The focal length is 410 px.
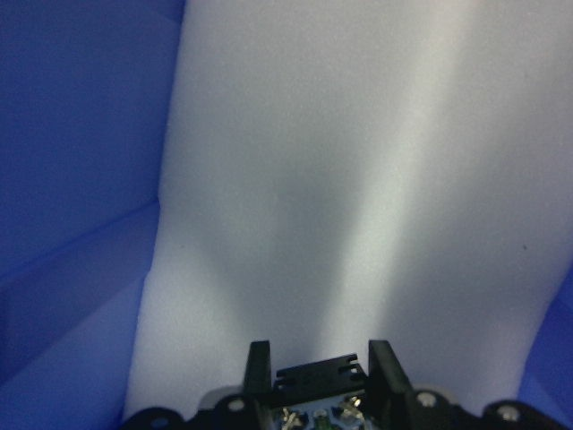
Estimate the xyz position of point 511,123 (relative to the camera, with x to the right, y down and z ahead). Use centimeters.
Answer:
(8.7, -3.5, 16.4)

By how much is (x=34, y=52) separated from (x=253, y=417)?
105 millimetres

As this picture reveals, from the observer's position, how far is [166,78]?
0.556 feet

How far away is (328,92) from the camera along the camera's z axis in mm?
170

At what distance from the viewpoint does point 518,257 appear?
176 mm

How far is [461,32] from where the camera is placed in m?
0.159

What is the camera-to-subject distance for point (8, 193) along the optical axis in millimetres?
101

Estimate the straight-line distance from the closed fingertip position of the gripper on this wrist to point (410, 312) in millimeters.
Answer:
53

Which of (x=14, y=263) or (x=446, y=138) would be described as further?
(x=446, y=138)

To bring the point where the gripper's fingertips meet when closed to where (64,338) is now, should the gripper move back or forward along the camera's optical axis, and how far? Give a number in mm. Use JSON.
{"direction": "back", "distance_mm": 20}

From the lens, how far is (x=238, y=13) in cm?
16.7

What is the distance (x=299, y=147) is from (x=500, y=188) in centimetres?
8.5

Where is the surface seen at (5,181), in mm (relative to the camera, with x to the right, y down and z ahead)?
(-69, -7, 99)

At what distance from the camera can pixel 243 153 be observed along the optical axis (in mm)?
180

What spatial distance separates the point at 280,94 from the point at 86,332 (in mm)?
120

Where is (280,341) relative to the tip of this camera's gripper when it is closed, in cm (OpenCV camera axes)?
(-1.6, 0.2, 3.9)

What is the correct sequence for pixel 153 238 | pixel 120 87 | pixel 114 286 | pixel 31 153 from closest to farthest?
pixel 31 153
pixel 120 87
pixel 114 286
pixel 153 238

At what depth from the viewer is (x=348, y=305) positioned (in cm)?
19.0

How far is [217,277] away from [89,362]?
6.2cm

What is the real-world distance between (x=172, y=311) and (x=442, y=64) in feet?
0.535

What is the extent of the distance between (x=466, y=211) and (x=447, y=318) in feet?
0.163

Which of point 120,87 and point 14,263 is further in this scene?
point 120,87

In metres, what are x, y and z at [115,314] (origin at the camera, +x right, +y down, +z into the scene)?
(-0.075, 0.043, 0.175)

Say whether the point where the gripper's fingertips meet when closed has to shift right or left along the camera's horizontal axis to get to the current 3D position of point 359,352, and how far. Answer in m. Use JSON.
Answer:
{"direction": "right", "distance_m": 0.021}

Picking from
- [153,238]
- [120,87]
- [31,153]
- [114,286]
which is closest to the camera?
[31,153]

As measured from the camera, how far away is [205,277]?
0.641ft

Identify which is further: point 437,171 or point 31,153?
point 437,171
